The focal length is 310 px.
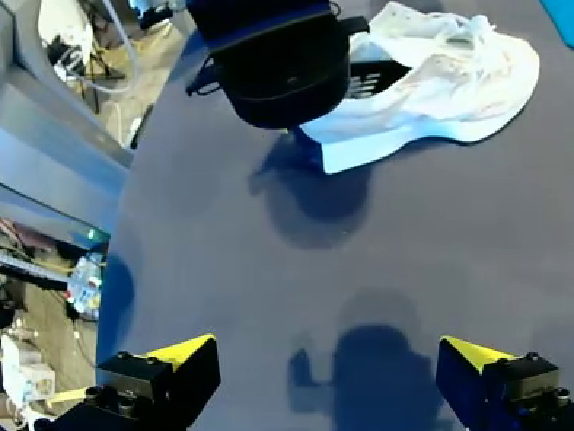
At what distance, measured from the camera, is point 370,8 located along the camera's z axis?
381 millimetres

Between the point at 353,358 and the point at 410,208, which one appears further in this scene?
the point at 410,208

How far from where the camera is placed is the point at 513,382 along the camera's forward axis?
58 millimetres

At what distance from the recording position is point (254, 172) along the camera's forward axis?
13.15 inches

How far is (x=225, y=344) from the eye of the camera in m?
0.283

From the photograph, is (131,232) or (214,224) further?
(131,232)

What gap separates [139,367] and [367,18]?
0.476 metres

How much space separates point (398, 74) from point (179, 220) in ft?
0.935

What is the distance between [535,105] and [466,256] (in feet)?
0.718

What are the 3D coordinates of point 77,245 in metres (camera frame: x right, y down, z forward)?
(-0.599, 0.075, 0.721)

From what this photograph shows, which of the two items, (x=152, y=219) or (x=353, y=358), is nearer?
(x=353, y=358)

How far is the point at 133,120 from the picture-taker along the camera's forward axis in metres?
1.673

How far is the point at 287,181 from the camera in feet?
1.043

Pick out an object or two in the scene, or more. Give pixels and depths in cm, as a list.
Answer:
- table [426, 265]: 25.0 cm
- white shoe [455, 92]: 22.5 cm

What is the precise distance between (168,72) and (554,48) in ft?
6.498

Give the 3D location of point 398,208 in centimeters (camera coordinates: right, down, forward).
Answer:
(10.4, -0.7, 27.4)

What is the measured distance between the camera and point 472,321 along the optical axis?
22.1cm

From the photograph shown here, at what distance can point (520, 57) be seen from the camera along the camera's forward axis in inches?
8.79
